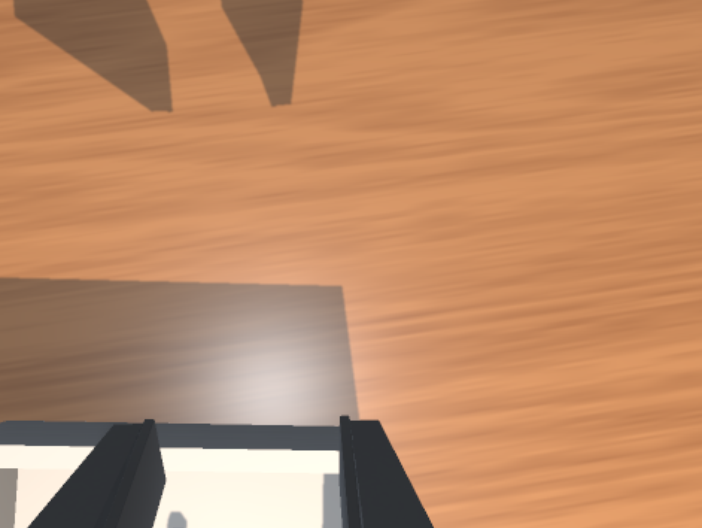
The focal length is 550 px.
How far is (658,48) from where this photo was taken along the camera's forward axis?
19.9 centimetres

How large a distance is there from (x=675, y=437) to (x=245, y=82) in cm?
17.8

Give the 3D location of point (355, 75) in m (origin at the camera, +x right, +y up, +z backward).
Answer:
(0.001, 0.062, -0.186)

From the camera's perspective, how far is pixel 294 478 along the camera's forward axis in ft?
0.53

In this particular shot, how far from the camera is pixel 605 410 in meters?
0.18

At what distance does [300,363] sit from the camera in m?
0.17

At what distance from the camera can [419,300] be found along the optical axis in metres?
0.18

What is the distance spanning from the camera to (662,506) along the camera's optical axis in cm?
17.7

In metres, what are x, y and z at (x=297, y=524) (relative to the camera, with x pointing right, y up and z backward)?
(-0.016, -0.078, -0.160)

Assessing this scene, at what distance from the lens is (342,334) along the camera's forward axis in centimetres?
17.3

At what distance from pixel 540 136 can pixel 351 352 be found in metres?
0.10

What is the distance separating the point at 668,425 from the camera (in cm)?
18.0

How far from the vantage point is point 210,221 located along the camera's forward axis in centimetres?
17.3

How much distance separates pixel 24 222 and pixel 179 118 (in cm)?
5.9

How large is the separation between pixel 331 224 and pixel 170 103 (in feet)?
0.21

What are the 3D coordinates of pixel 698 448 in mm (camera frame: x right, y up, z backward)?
(109, -58, -180)
